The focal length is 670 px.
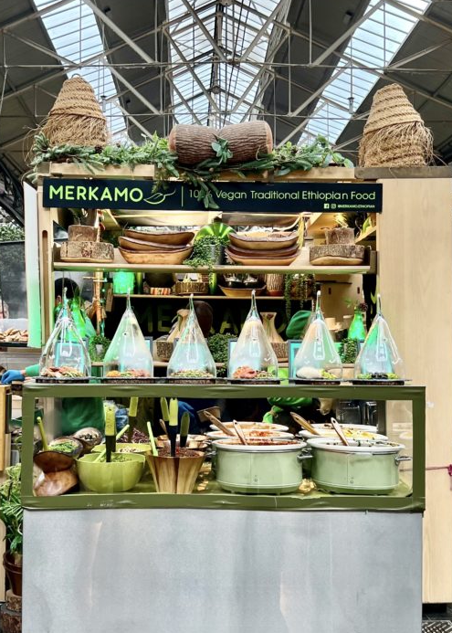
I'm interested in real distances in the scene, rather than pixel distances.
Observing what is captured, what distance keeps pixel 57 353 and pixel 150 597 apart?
1.04m

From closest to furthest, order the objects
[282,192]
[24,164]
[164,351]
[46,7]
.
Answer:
[282,192] < [164,351] < [46,7] < [24,164]

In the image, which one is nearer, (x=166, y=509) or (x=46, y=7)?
(x=166, y=509)

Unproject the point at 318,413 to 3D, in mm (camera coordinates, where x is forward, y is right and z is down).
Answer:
(4119, 567, 595)

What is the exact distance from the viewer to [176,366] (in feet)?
9.25

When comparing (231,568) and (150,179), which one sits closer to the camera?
(231,568)

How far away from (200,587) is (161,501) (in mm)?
366

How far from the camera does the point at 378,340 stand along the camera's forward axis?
2913 mm

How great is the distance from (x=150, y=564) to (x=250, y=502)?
0.46m

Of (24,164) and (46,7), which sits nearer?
(46,7)

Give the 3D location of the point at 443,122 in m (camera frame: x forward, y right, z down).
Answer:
(13.11, 4.23, -3.76)

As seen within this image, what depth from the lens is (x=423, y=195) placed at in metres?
3.64

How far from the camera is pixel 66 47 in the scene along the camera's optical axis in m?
11.9

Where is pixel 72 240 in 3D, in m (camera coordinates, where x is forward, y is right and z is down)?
(3.64, -0.82, -0.41)

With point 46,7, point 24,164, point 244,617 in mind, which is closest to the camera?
point 244,617

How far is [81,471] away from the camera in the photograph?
2.73 m

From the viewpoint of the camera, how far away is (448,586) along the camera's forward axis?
3582 mm

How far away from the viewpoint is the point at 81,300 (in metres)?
3.92

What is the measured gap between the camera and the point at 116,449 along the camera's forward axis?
9.64 ft

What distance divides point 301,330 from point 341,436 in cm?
191

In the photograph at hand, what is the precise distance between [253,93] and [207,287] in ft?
43.0

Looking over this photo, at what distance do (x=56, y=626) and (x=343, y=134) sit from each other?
1538 centimetres

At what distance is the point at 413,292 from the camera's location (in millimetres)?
3643
